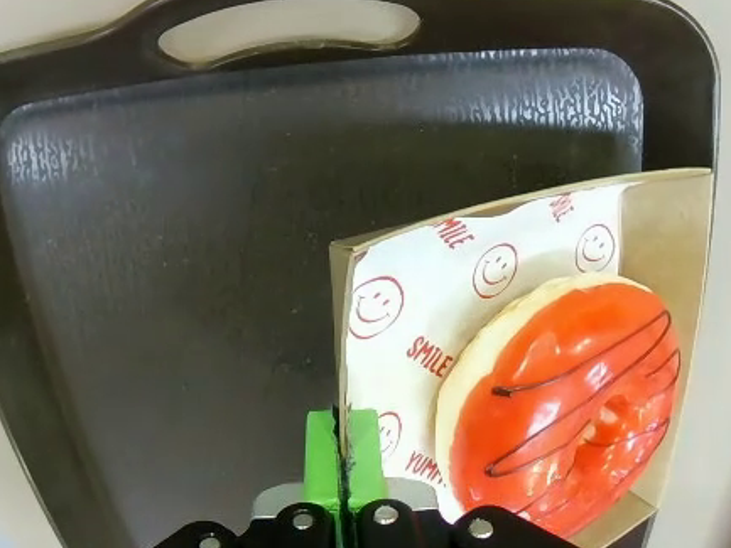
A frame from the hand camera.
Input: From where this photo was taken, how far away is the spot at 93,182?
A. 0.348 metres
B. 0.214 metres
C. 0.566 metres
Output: B
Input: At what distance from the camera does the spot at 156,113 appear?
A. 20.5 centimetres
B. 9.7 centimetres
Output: A
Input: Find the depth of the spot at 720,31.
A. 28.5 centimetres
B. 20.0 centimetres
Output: B
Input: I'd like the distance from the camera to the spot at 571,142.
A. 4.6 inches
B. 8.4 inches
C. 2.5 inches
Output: B
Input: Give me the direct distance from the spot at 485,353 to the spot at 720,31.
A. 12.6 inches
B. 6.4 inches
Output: B
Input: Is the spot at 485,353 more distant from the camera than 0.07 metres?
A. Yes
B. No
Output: A
